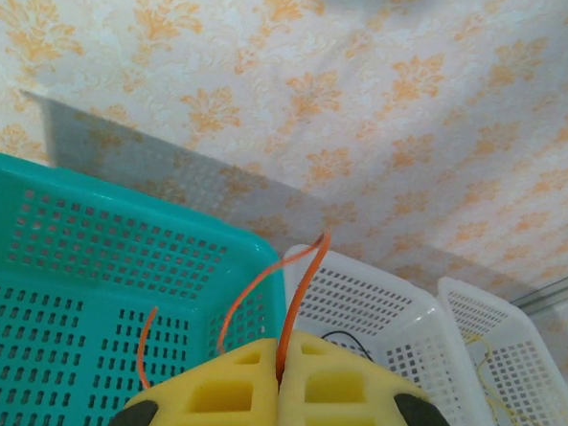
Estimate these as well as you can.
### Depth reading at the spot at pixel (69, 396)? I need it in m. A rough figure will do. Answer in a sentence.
The camera sees the spot at pixel (69, 396) at a depth of 0.29 metres.

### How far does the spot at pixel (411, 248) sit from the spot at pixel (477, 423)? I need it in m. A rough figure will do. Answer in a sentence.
From the spot at pixel (477, 423) to the spot at pixel (411, 248) it is 0.25 metres.

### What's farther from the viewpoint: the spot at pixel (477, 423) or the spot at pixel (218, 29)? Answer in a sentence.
Between the spot at pixel (477, 423) and the spot at pixel (218, 29), the one lying at greater depth is the spot at pixel (477, 423).

